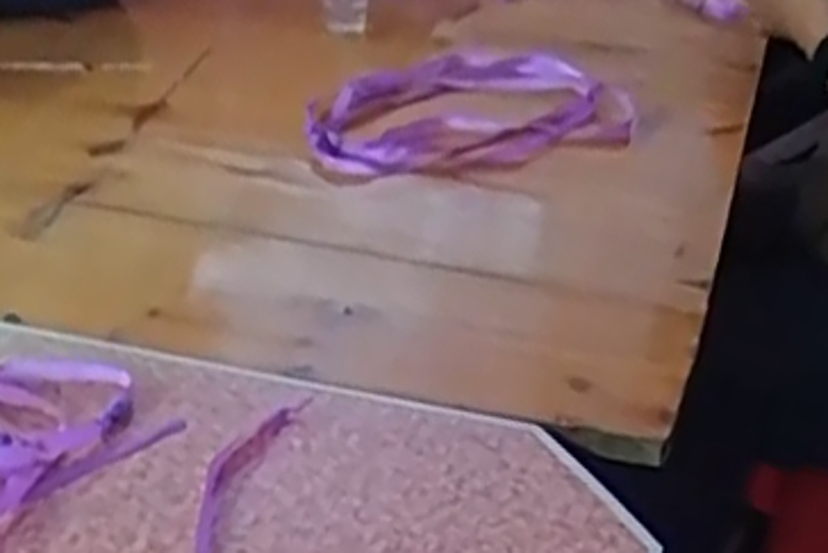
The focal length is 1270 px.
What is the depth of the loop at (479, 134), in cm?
93.3
